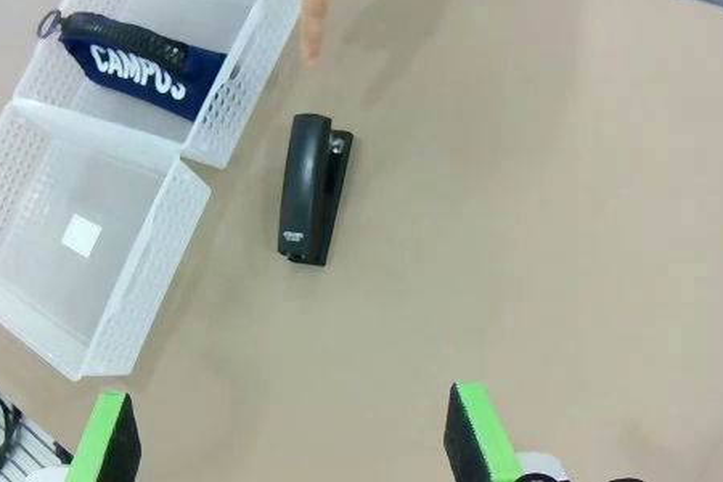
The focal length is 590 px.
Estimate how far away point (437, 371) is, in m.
0.411
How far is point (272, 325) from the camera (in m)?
0.479
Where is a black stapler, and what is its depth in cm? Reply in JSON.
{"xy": [314, 187], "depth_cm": 44.8}
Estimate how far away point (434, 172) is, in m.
0.456
